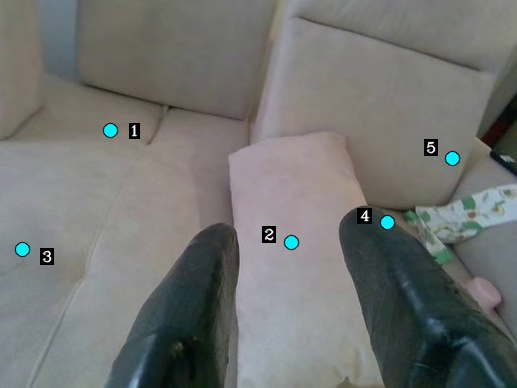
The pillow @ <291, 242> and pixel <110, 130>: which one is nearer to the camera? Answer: pillow @ <291, 242>
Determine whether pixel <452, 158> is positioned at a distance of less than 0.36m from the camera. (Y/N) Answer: N
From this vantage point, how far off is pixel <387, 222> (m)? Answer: 0.09
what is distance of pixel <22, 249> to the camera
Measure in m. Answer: 0.51
